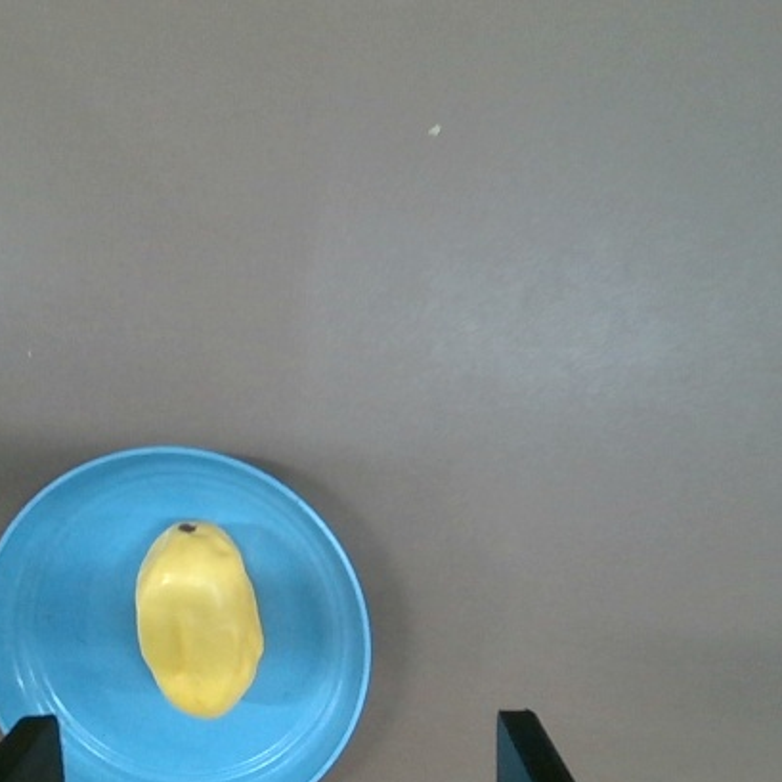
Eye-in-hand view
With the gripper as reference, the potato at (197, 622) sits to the left.
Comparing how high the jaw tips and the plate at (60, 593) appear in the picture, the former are lower.
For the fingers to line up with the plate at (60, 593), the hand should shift 0.126 meters left.
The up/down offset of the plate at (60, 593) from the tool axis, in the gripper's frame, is 0.034 meters down.
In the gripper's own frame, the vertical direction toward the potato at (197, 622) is down.
